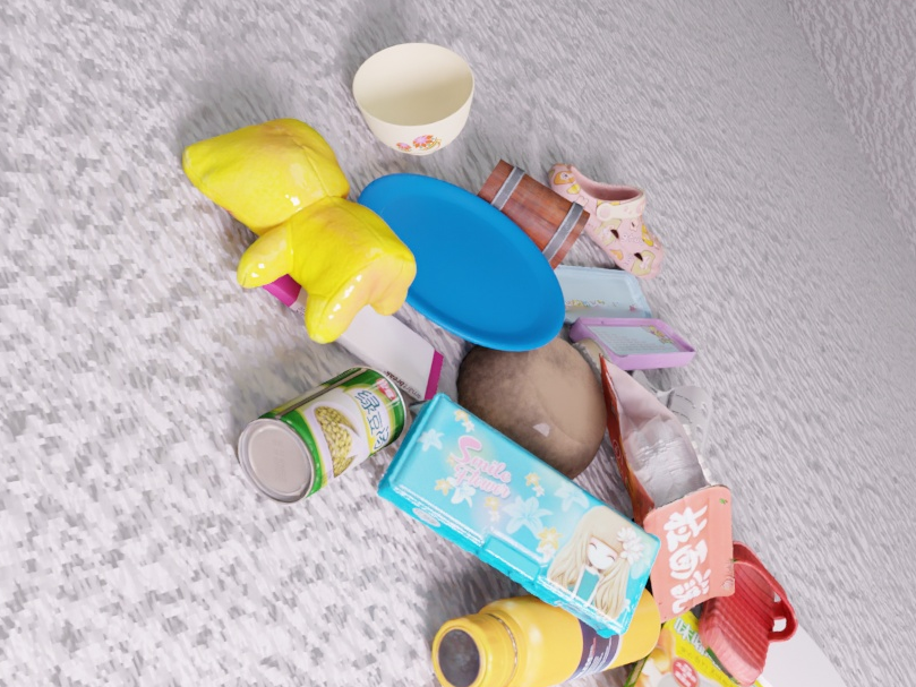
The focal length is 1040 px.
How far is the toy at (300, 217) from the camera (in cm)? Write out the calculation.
Edge pixels: (192, 143), (340, 336)
True span ≈ 19.2 cm
Span in pixels = √((340 − 192)² + (336 − 143)²) = 243 px
Depth = focal length × true span / span in pixels = 1040 × 19.2 / 243 = 82.2 cm
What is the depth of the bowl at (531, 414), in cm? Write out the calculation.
Edge pixels: (469, 349), (603, 439)
True span ≈ 15.6 cm
Span in pixels = √((603 − 469)² + (439 − 349)²) = 161 px
Depth = focal length × true span / span in pixels = 1040 × 15.6 / 161 = 100.8 cm
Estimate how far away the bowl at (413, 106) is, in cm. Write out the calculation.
Edge pixels: (352, 90), (473, 90)
True span ≈ 12.2 cm
Span in pixels = 473 − 352 = 121 px
Depth = focal length × true span / span in pixels = 1040 × 12.2 / 121 = 104.9 cm
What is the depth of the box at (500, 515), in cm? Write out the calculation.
Edge pixels: (404, 437), (641, 596)
True span ≈ 23.4 cm
Span in pixels = √((641 − 404)² + (596 − 437)²) = 285 px
Depth = focal length × true span / span in pixels = 1040 × 23.4 / 285 = 85.4 cm
